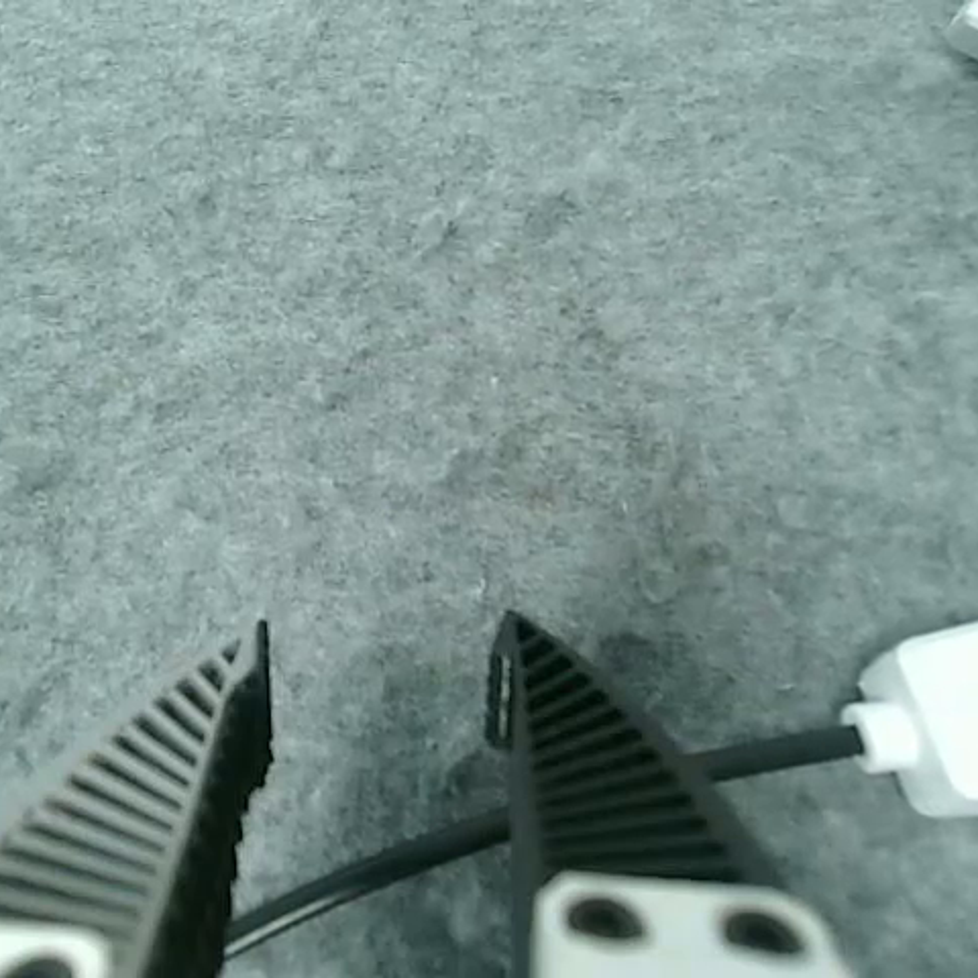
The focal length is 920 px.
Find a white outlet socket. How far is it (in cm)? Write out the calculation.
Pixel: (956, 714)
Edge pixels: (928, 634), (928, 816)
Apparent size = 816 - 634 = 182 px
Physical size ≈ 3.0 cm
Distance from the camera = focal length · physical size / apparent size = 920 · 3.0 / 182 = 15.2 cm
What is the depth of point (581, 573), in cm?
19.5
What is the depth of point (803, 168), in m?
0.249
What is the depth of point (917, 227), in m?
0.236
